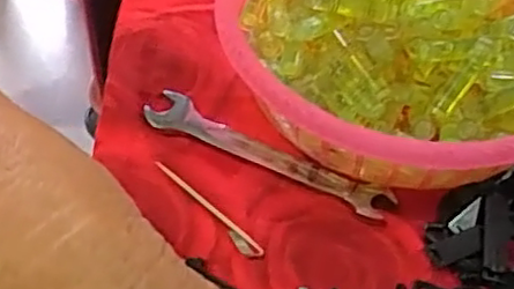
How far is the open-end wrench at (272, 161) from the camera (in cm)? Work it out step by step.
Edge pixels: (147, 105), (392, 207)
True size across the view ≈ 11.8 cm
Apparent size = sqrt((392 - 147)^2 + (207 - 105)^2) = 265 px
Focal length ≈ 750 px
Distance = focal length * true size / apparent size = 750 * 11.8 / 265 = 33.4 cm
